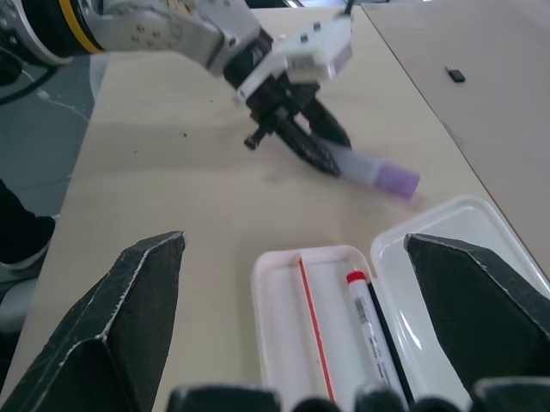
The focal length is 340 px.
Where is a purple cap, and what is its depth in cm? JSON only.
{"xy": [396, 180], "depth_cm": 29.5}
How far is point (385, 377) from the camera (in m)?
0.212
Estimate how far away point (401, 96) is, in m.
0.405
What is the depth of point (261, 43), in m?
0.280
